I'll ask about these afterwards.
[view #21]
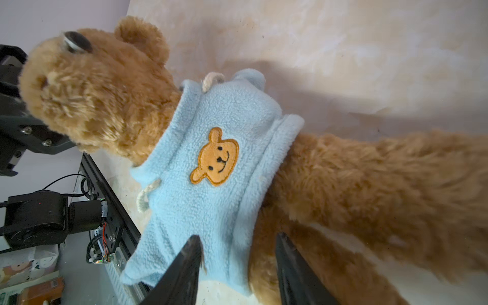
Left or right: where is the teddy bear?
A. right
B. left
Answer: A. right
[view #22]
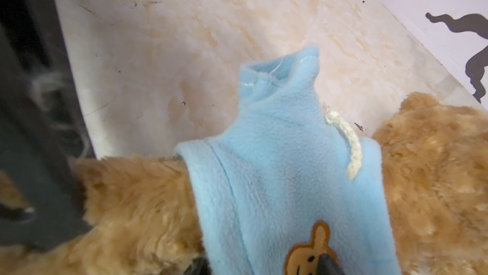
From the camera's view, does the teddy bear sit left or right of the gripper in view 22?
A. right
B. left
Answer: A. right
